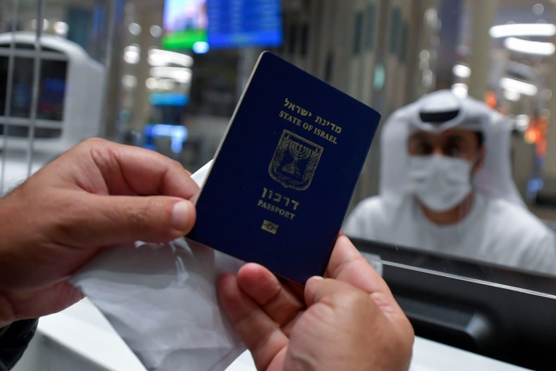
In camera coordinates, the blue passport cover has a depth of 455 mm.
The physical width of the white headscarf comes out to 260 mm.
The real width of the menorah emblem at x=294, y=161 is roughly 29 mm.
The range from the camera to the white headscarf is 1377 mm.
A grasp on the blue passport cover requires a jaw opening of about 90 mm.
